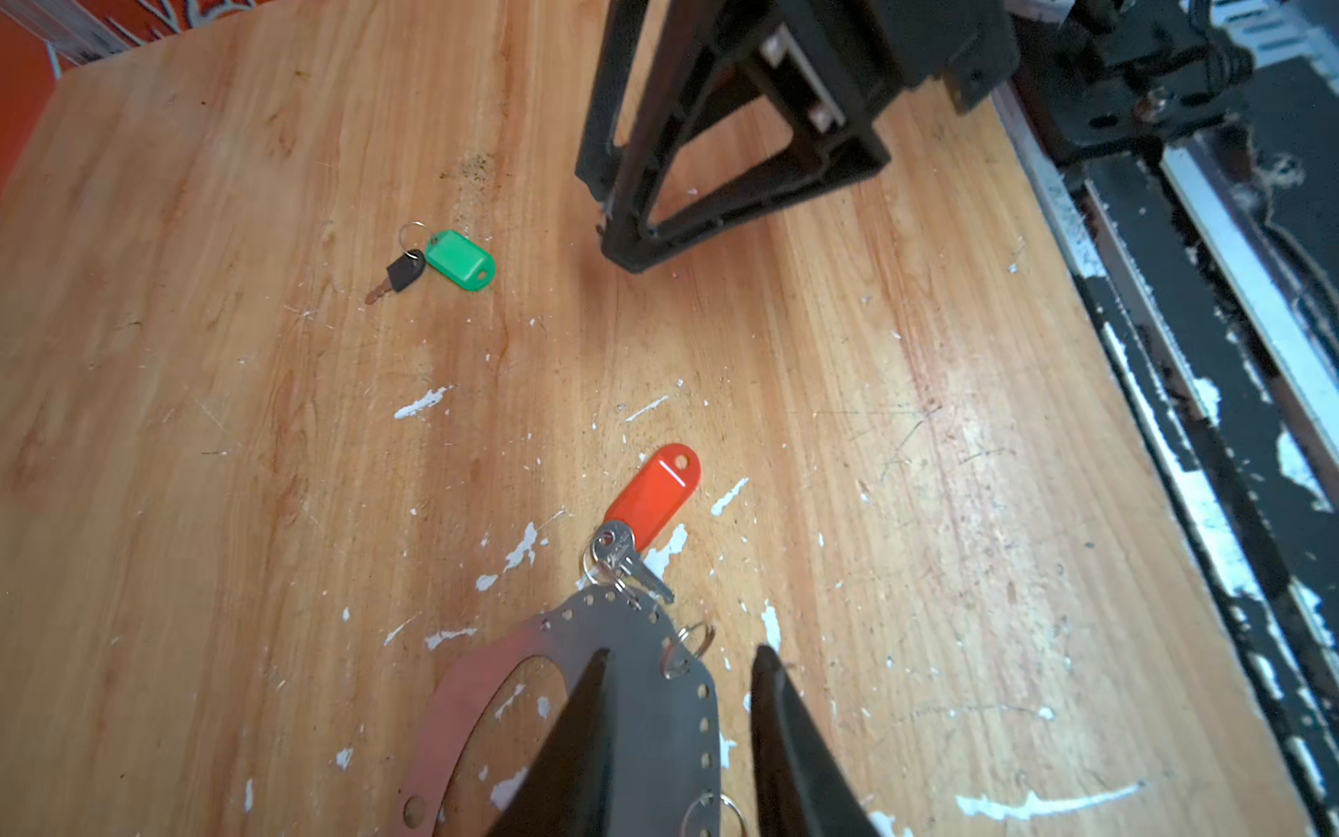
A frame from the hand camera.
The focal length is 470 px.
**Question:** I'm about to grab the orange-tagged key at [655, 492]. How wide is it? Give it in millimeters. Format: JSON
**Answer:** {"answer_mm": 22}

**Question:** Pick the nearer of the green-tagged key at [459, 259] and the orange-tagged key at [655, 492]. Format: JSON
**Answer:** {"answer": "orange-tagged key"}

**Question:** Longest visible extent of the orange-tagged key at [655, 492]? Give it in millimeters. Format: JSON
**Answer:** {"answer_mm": 39}

